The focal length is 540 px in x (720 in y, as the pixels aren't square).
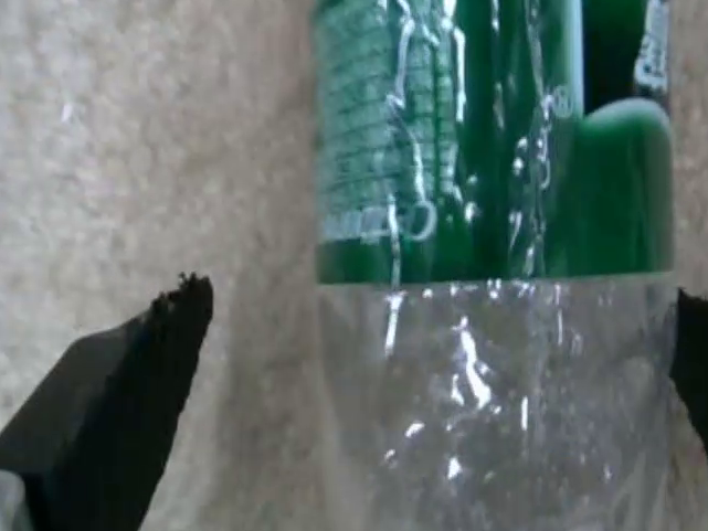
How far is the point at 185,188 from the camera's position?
0.152m

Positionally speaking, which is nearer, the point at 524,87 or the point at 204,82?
the point at 524,87

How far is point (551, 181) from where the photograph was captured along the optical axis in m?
0.091

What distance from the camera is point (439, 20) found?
9.2 cm

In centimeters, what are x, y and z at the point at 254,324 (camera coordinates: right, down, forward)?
(-2.6, 1.2, 14.4)

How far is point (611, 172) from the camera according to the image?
9.2 centimetres

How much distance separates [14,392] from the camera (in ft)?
0.517

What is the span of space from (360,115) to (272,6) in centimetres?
6.6

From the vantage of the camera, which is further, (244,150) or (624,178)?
(244,150)

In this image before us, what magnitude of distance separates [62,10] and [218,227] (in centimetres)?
7.1

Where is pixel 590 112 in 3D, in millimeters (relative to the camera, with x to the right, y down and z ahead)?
(41, -20, 91)

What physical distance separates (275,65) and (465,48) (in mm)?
73

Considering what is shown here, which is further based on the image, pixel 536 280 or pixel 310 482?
pixel 310 482

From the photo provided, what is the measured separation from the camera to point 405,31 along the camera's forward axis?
9.4 centimetres

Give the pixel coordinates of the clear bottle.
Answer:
[492, 233]

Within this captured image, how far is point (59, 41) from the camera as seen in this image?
0.165 m

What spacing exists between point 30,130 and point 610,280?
0.161 meters

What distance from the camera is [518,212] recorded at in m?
0.091
